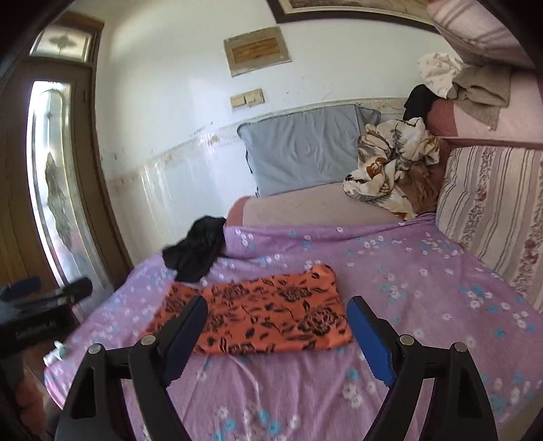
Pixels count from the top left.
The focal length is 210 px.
What's the z-distance of the orange floral cloth at pixel (261, 315) from the camera? I need it in m. Leave out the unit.
0.414
How far is point (393, 302) from me, looking through this camera? I need it in m. Leave out the unit.
0.387
Is point (148, 353) further back in the scene than point (189, 152)? Yes or no?
No
Estimate the distance between the camera and point (414, 328). I need it in m. Leave out the unit.
0.301
